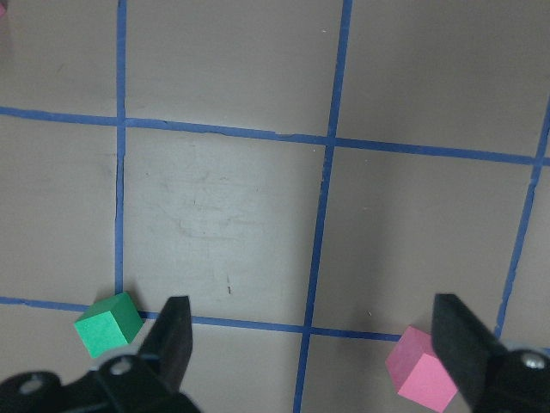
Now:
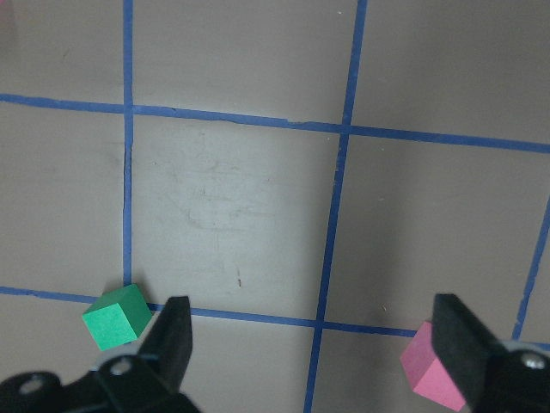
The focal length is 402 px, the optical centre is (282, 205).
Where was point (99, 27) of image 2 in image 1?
[93, 43]
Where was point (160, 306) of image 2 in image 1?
[151, 314]
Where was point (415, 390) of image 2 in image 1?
[400, 393]
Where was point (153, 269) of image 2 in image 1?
[144, 278]
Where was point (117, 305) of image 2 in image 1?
[108, 312]
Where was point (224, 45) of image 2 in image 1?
[214, 61]
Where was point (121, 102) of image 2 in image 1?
[114, 115]
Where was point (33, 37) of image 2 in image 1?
[28, 52]
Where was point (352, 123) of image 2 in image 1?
[337, 135]
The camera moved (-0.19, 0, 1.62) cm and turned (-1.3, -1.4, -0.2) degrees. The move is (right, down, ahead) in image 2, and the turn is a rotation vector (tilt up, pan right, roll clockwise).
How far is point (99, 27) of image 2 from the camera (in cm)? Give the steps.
Same point in image 1: (93, 43)
Lens distortion: small
With the camera's turn undone = (93, 43) rotated by (1.3, 1.4, 0.2) degrees = (104, 34)
Shift in y = 34 - 27 = 7 px, too small to triangulate
Estimated depth ≈ 42.1 cm
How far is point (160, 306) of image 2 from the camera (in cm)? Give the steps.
Same point in image 1: (151, 314)
Lens distortion: small
With the camera's turn undone = (151, 314) rotated by (1.3, 1.4, 0.2) degrees = (162, 303)
Shift in y = 303 - 306 = -3 px, too small to triangulate
Estimated depth ≈ 49.7 cm
